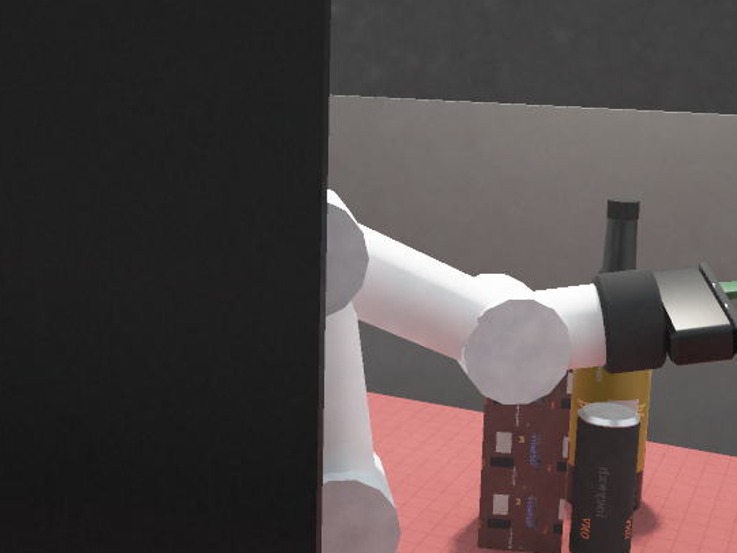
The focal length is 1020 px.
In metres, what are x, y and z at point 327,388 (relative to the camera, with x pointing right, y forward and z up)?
(-0.026, 0.655, -0.072)

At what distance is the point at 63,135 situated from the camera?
54.9 cm

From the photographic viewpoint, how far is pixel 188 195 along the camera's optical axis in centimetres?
53.2

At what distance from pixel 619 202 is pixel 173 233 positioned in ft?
1.724

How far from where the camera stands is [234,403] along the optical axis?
547 millimetres

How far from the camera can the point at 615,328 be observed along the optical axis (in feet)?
2.308

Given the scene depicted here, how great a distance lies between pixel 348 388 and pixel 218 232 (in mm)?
174

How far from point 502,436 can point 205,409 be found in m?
0.395

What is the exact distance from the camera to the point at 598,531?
868mm

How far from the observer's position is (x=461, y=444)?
1151mm

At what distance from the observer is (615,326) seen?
70.4 cm

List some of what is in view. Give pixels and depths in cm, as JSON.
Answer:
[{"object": "can", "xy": [604, 484], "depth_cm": 85.8}]

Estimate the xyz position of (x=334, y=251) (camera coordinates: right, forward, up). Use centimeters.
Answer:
(-2.1, 62.3, 1.5)

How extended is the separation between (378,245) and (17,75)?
0.793 feet

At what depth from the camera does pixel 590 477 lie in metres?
0.862
